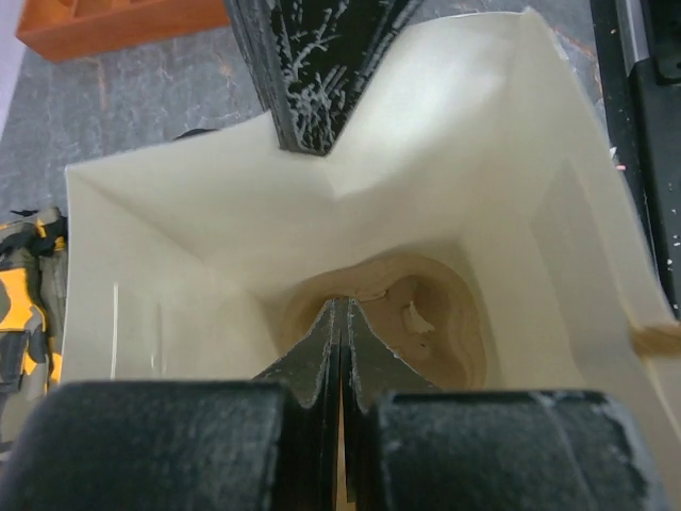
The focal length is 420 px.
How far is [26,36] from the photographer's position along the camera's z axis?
517mm

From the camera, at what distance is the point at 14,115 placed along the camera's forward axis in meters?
0.551

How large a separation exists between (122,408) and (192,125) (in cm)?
48.0

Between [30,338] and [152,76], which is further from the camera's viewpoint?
[152,76]

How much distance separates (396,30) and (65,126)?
0.575 metres

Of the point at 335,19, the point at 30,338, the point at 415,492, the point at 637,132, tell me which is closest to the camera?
the point at 415,492

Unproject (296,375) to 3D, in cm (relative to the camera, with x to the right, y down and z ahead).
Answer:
(-1.0, 2.4, 8.3)

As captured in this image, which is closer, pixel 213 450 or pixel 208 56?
pixel 213 450

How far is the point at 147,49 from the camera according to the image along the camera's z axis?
0.511 metres

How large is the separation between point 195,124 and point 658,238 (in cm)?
44.7

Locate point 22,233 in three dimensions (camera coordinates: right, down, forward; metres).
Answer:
(-0.322, -0.023, 0.411)

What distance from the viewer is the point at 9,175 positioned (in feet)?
1.721

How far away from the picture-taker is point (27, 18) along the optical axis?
52.6cm

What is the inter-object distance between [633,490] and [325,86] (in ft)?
0.269

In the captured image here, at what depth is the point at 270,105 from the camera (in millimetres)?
89

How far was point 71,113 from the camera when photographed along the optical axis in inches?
20.50

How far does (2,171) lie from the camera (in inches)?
20.83
